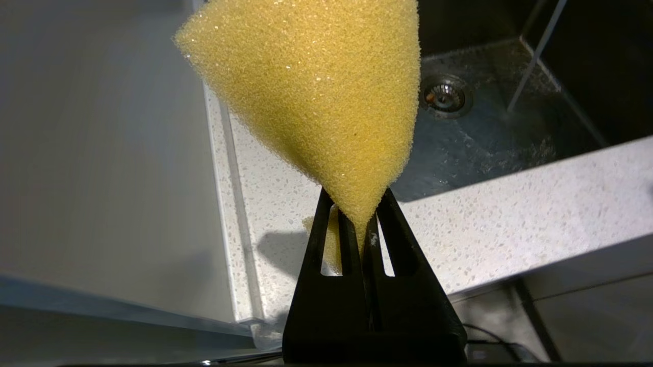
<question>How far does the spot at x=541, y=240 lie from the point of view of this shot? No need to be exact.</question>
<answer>33 cm</answer>
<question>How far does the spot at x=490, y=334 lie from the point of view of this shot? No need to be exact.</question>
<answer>107 cm</answer>
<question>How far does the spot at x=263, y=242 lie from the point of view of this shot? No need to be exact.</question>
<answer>34 cm</answer>
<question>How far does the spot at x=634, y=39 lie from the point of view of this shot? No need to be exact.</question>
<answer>54 cm</answer>
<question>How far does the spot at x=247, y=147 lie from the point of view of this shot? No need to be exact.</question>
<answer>39 cm</answer>
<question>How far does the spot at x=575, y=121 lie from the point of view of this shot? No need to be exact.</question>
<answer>65 cm</answer>
